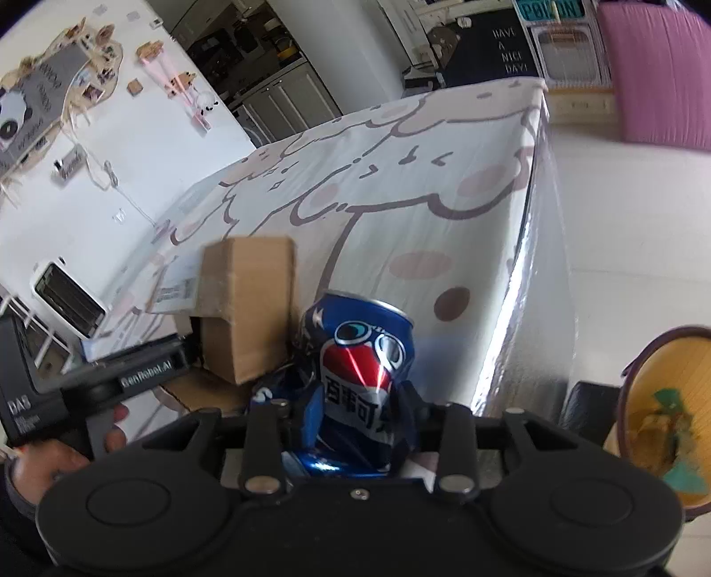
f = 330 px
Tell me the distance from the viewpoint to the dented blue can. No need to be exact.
12 centimetres

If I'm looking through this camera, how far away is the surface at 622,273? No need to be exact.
87 centimetres

